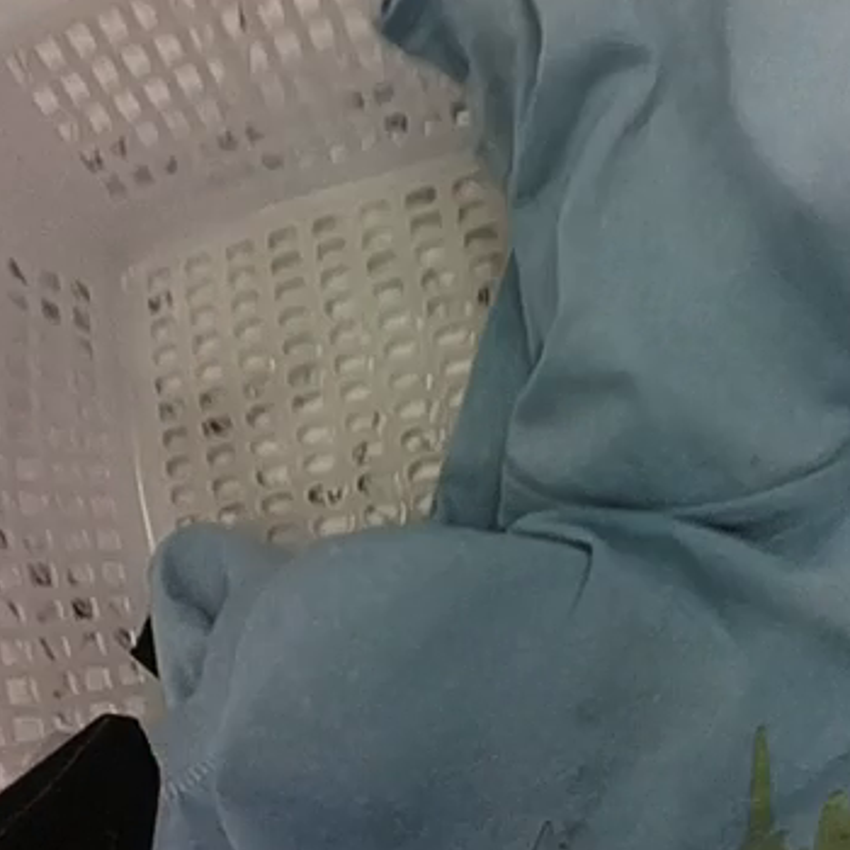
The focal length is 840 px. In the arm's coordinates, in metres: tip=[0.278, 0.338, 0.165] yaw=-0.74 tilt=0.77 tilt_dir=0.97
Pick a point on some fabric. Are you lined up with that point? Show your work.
Fabric: at (795, 457)
Going straight down, the gripper lands at: (547, 705)
Error right in the picture: about 0.052 m
Error up in the picture: about 0.049 m
Picture right, in the arm's axes = (cos(yaw), sin(yaw)) = (cos(-0.74), sin(-0.74)) = (0.738, -0.674)
Picture up, in the arm's axes = (-sin(yaw), cos(yaw)) = (0.674, 0.738)
Move = error right * picture right + error up * picture up = 0.052 * (0.738, -0.674) + 0.049 * (0.674, 0.738) = (0.071, 0.001) m
Goal = tip + move = (0.278, 0.338) + (0.071, 0.001) = (0.349, 0.339) m
Distance to move = sqrt(0.071^2 + 0.001^2) = 0.071 m
Lined up (within 0.02 m)? 0.071 >= 0.02, so no
